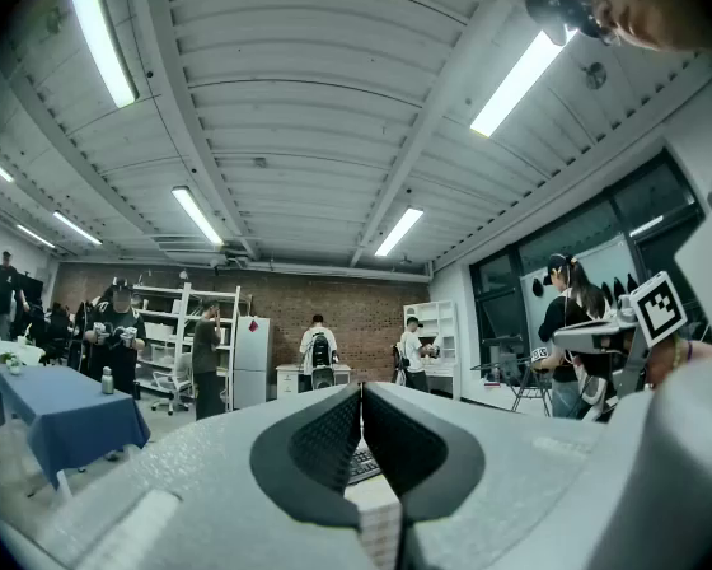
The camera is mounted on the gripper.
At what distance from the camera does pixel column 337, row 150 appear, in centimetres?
around 161.9 centimetres
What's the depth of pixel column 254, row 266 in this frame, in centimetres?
around 340.0 centimetres
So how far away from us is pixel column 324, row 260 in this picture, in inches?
around 161.6 inches
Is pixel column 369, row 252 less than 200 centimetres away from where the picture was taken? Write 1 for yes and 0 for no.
0
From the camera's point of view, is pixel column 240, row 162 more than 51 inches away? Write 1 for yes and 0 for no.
1
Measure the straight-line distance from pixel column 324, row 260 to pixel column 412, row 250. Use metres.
around 1.851 metres
